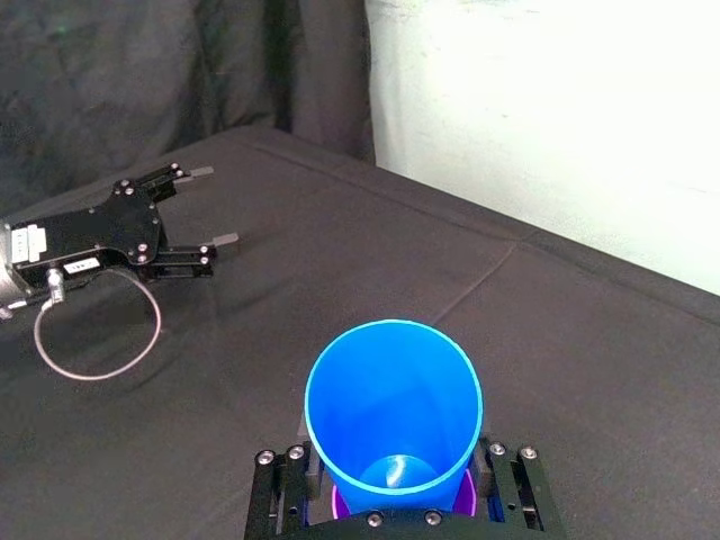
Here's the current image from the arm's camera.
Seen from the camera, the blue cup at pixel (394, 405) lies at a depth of 7.3in.
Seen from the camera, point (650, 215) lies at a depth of 25.0in.
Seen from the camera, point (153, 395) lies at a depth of 14.1in.
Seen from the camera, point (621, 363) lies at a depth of 13.0in.
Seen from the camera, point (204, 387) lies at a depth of 14.1in.
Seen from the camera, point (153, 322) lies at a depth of 16.7in.
